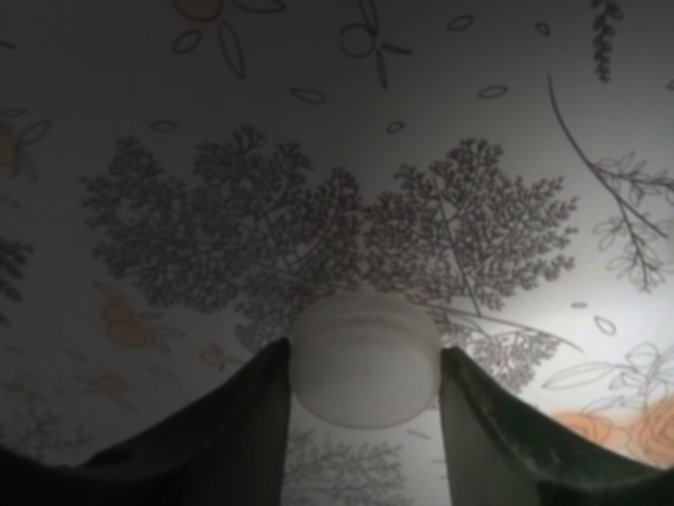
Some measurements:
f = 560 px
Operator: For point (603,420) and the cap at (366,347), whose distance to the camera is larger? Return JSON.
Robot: {"estimate": "point (603,420)"}
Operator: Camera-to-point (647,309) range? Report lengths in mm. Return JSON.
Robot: {"estimate_mm": 144}
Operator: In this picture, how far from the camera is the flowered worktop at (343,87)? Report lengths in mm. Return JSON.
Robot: {"estimate_mm": 118}
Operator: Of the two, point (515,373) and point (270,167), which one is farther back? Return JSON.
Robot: {"estimate": "point (515,373)"}
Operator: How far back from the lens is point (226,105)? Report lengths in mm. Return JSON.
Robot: {"estimate_mm": 123}
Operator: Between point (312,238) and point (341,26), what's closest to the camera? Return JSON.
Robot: {"estimate": "point (341,26)"}
